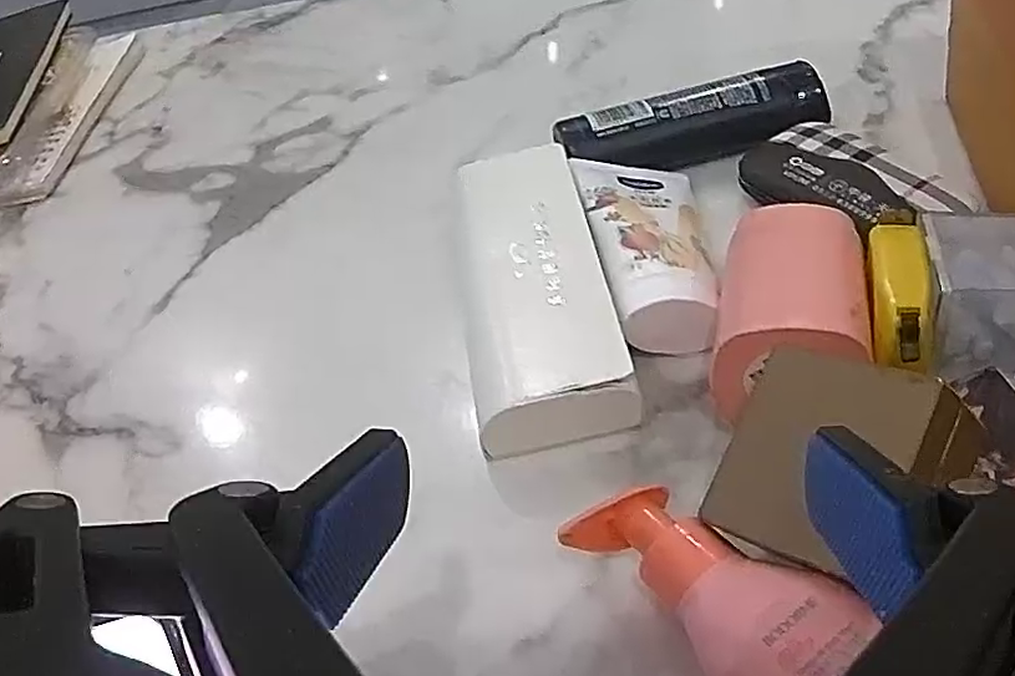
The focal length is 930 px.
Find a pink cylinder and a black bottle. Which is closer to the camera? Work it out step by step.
Pink cylinder: pixel (792, 291), depth ≈ 30.1 cm
Black bottle: pixel (688, 113), depth ≈ 44.6 cm
Depths: 30.1 < 44.6
Closer: pink cylinder
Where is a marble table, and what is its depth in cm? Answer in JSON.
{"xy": [226, 167], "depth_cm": 51.2}
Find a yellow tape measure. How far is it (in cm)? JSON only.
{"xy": [897, 291], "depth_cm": 30.0}
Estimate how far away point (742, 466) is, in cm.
25.6
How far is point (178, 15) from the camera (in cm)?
187.7
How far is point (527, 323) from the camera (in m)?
0.340
